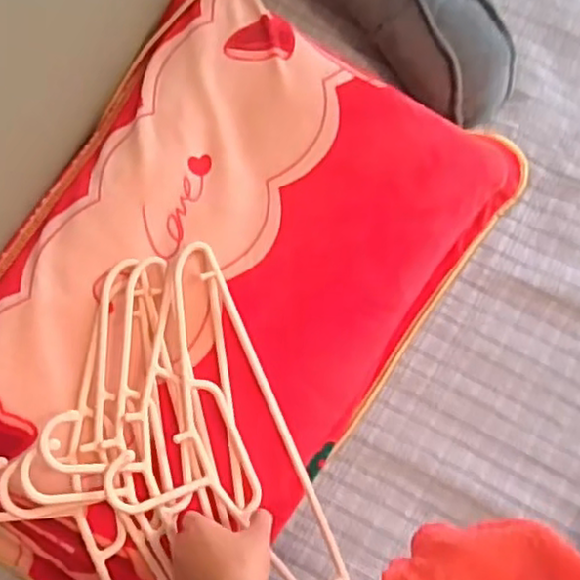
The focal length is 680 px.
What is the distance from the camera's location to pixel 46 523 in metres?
0.581

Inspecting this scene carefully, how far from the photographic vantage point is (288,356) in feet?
2.237

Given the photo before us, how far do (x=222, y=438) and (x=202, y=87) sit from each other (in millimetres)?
368

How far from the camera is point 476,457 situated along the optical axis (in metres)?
0.787

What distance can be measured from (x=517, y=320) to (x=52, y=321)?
1.727 feet

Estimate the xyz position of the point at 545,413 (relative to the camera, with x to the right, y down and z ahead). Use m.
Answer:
(0.275, 0.145, 0.816)

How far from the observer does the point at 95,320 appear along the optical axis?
0.641 m

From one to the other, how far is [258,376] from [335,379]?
0.266 feet

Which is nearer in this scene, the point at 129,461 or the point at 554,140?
the point at 129,461

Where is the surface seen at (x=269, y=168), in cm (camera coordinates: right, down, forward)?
(-2.8, -12.2, 73.5)

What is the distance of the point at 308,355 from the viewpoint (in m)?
0.687

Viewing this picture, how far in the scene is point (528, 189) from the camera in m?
0.908

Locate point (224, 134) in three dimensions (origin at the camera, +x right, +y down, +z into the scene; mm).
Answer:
(-76, -158, 731)

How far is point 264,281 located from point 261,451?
17.2cm

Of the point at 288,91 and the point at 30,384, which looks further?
the point at 288,91

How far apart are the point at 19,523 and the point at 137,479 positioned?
0.412ft

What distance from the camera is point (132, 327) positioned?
0.647 meters

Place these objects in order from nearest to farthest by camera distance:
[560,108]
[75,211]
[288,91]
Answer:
[75,211] < [288,91] < [560,108]

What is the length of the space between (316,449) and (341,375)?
79 mm

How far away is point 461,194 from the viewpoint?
2.578 ft

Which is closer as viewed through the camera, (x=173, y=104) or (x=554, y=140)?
(x=173, y=104)

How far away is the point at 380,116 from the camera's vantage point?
0.761m

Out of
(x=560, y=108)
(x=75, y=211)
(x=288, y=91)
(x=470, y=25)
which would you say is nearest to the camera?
(x=75, y=211)
